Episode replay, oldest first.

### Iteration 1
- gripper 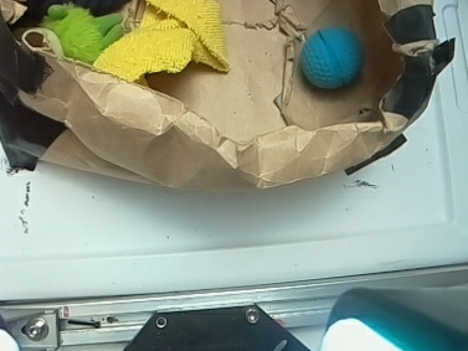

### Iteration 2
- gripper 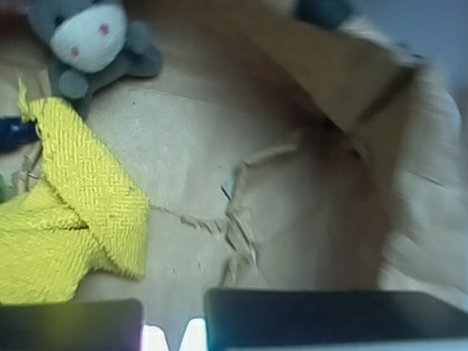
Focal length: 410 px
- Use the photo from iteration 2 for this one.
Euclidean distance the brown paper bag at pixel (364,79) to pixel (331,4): 31 millimetres
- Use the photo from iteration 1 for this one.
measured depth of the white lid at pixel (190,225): 288 millimetres
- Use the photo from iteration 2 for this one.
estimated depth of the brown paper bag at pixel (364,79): 150 millimetres
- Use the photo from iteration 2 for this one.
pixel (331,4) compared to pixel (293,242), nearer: pixel (331,4)
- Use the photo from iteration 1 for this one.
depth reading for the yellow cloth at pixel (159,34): 259 millimetres
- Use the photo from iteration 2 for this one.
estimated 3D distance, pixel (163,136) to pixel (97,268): 80 millimetres
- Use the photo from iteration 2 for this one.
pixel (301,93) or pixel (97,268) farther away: pixel (301,93)
